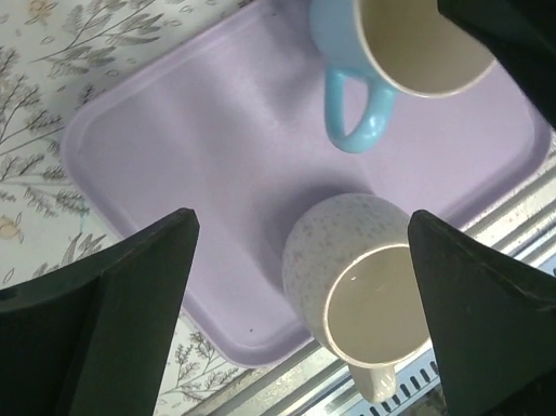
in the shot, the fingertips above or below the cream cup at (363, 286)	above
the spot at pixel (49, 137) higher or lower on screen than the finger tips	higher
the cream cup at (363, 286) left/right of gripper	right
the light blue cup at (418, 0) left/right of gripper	right
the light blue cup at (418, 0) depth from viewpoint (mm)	235
